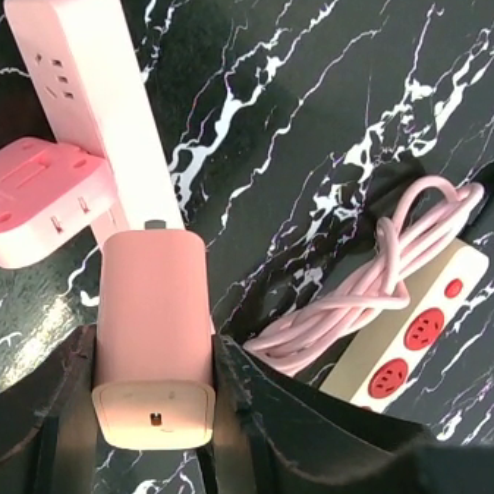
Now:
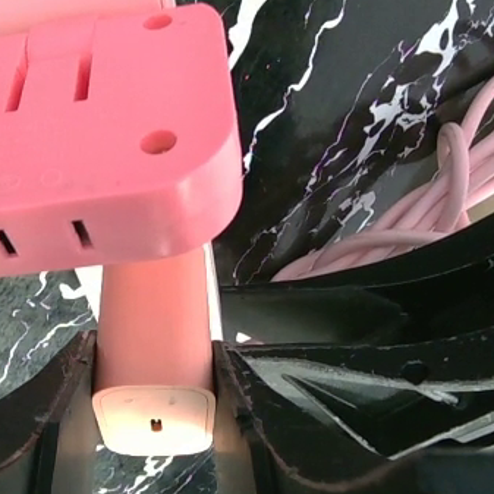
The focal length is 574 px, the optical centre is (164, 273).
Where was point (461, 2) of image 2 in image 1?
[372, 132]
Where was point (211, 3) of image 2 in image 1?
[204, 104]
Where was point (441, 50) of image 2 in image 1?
[362, 164]
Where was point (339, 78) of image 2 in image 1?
[289, 170]
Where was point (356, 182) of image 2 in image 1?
[306, 256]
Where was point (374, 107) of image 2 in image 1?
[316, 197]
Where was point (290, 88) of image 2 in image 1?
[255, 171]
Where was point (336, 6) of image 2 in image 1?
[285, 120]
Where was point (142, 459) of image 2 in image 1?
out of view
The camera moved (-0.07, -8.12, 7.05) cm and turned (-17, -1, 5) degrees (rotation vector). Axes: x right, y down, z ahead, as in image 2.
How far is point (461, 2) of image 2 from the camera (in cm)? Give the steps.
In image 1: (372, 132)
Lens distortion: small
Corrected for the turn = (372, 132) rotated by (17, 1, -5) degrees = (390, -93)
Disparity in y = -93 - 2 = -95 px
Pixels from centre = -93 - 273 = -366 px
Depth = (focal length * move down - pixels from centre * move ahead) / disparity = (574 * (-8.12) - (-366) * 7.05) / (-95) = (-4660.88 - (-2580.3)) / (-95) = -2080.58 / (-95) = 21.9 cm
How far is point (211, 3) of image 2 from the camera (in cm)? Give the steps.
In image 1: (204, 104)
Lens distortion: small
Corrected for the turn = (204, 104) rotated by (17, 1, -5) degrees = (196, -110)
Disparity in y = -110 - 3 = -113 px
Pixels from centre = -110 - 273 = -383 px
Depth = (focal length * move down - pixels from centre * move ahead) / disparity = (574 * (-8.12) - (-383) * 7.05) / (-113) = (-4660.88 - (-2700.15)) / (-113) = -1960.73 / (-113) = 17.4 cm
